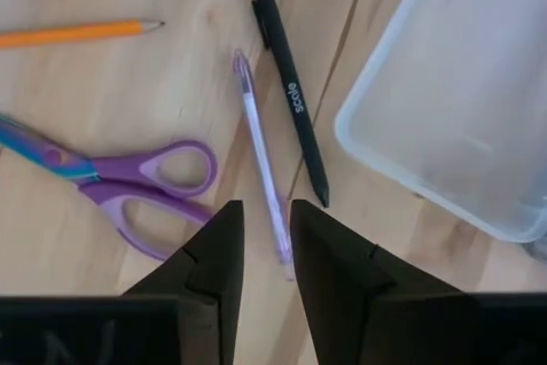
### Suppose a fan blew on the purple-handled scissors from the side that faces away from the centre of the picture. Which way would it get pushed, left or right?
right

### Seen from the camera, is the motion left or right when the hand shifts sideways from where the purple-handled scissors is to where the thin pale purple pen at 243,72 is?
right

